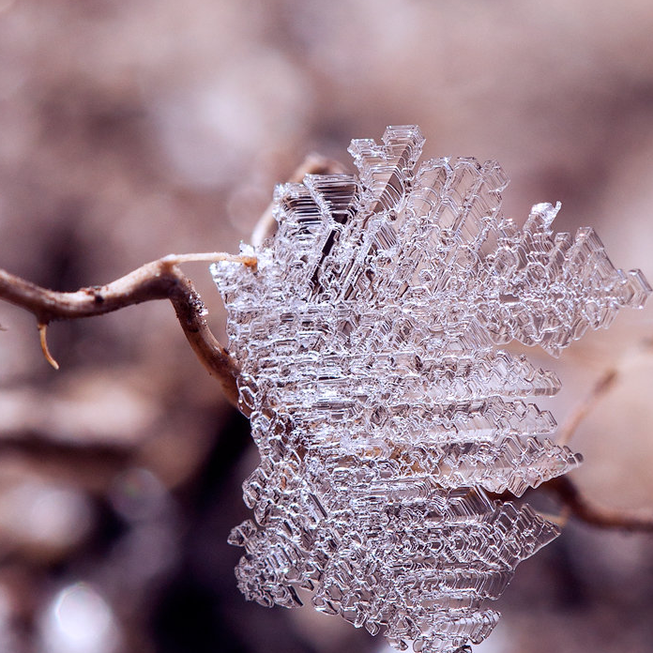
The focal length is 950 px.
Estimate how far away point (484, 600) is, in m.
0.041
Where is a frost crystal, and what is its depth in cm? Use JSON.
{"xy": [403, 387], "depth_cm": 3.8}
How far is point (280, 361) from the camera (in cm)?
3.7
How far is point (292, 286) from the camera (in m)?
0.037
